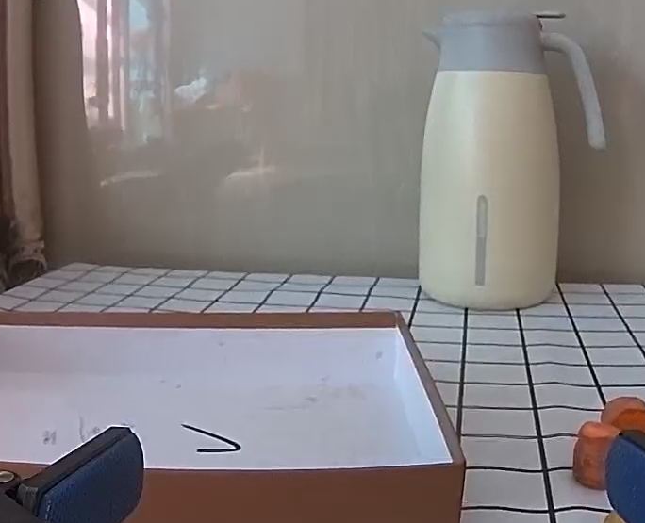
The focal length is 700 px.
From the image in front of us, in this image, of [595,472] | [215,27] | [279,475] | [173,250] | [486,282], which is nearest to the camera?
[279,475]

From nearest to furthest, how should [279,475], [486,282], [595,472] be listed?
[279,475] < [595,472] < [486,282]

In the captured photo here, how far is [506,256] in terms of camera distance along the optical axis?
611mm

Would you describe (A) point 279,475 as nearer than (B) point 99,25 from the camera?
Yes

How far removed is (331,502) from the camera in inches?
10.60

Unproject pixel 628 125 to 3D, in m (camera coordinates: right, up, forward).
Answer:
(0.324, 0.146, 0.693)

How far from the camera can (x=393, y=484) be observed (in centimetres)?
26.8

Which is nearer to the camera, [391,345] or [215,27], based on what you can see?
[391,345]

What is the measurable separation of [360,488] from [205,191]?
59.3 cm

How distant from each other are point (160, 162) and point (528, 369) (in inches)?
20.25

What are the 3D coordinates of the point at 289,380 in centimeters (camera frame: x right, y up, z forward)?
(-2.3, -7.9, 46.9)

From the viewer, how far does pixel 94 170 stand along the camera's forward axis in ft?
2.765

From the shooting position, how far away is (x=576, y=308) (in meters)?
0.620

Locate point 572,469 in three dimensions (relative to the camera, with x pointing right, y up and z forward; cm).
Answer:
(12.7, -10.7, 33.3)

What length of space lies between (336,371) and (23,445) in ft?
0.689

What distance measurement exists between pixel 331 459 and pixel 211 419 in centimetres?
8.5

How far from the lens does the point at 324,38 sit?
75.0 cm

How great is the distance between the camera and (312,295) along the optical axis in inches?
27.01

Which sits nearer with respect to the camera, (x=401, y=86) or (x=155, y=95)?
(x=401, y=86)

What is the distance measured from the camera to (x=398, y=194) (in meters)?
0.764

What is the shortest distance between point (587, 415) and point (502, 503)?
12.0cm

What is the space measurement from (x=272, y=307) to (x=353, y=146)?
0.717 ft

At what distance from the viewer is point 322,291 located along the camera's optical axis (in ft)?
2.281
